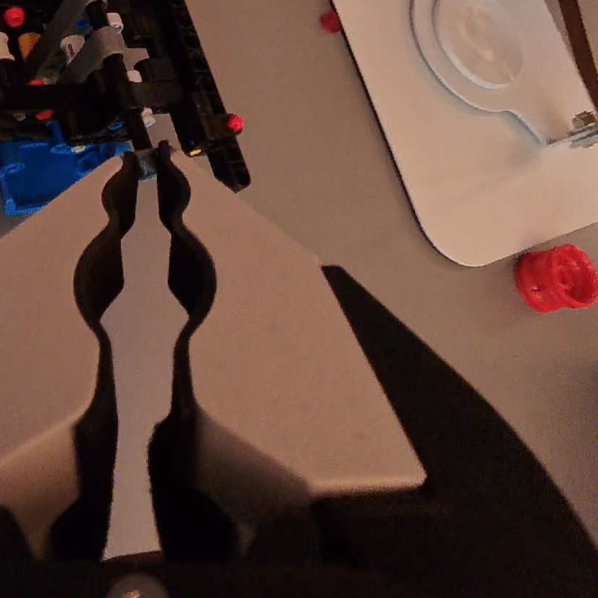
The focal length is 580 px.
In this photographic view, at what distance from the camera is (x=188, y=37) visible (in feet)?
0.544

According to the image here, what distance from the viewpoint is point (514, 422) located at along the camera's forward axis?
30.8 cm

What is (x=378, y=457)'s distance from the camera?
0.075 meters

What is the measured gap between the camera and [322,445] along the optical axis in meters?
0.074

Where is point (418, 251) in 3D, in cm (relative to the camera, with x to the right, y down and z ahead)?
(5.0, -2.5, 29.2)

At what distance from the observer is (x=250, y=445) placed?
71mm

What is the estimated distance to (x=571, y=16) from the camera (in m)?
0.407

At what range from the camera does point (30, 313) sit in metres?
0.079

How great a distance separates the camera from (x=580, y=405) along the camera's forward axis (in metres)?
0.337

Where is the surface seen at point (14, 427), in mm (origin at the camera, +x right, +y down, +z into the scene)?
(-34, 15, 65)

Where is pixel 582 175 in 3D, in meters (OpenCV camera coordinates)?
(0.149, -0.074, 0.370)

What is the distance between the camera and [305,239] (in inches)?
10.03
